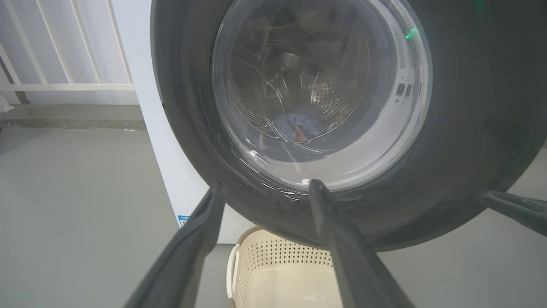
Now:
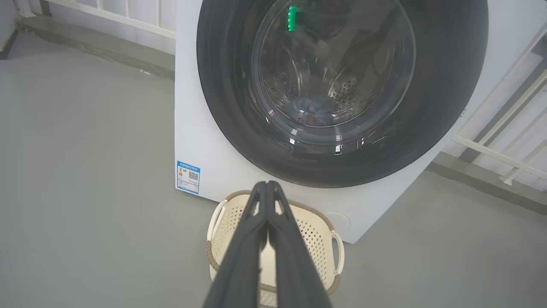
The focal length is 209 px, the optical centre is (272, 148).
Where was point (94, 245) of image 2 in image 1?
out of view
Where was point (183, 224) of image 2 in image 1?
[201, 279]
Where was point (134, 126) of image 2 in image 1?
[130, 188]
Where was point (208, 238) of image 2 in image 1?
[229, 295]
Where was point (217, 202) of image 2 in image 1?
[232, 244]
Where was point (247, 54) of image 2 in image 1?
[211, 88]
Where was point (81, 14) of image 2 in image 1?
[56, 93]
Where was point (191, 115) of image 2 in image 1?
[175, 166]
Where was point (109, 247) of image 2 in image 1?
out of view
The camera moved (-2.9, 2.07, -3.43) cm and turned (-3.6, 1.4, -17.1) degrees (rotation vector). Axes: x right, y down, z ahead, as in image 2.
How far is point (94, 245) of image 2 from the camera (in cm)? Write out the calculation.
Match in image 1: out of view, so can't triangulate
Depth by eye ≈ 43.0 cm
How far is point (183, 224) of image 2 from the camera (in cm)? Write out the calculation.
Match in image 1: (201, 279)
Lens distortion: small
Without the rotation = (201, 279) rotated by (3.6, -1.4, 17.1) degrees = (165, 236)
Shift in x = 165 − 183 = -18 px
Pixels from centre = 165 − 272 = -107 px
Depth = (focal length × move right − pixels from centre × move ahead) ÷ shift = (209 × (-2.9) − (-107) × (-3.43)) ÷ (-18) = (-606.1 − 367.01) ÷ (-18) = -973.11 ÷ (-18) = 54.1 cm
